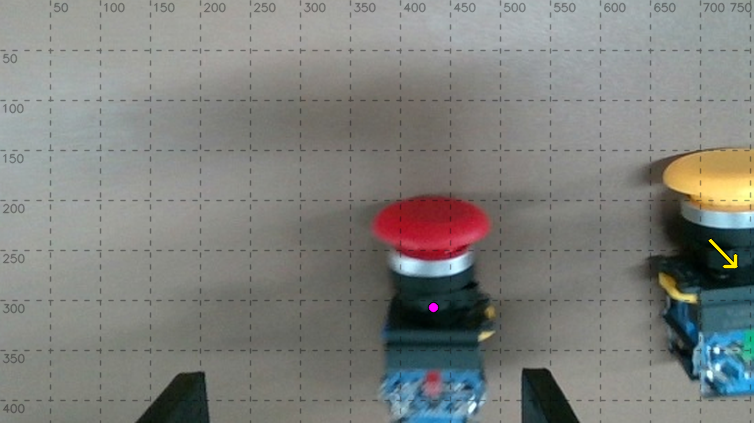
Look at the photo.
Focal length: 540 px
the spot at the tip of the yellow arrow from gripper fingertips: 5 inches.
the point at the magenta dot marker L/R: Right.
